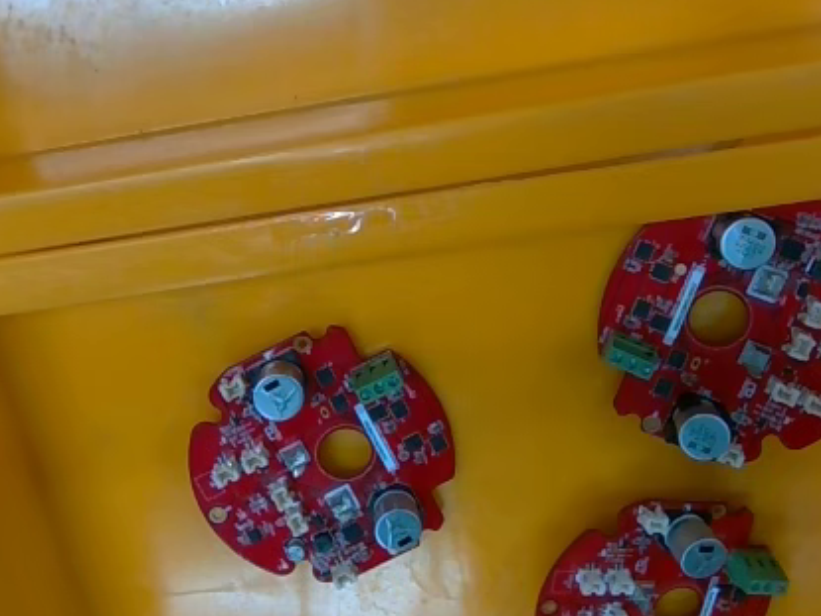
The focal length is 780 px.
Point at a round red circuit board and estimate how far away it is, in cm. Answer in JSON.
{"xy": [600, 581], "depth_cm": 27.0}
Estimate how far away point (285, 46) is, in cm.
23.8
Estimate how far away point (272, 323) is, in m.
0.265
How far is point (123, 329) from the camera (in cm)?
26.7
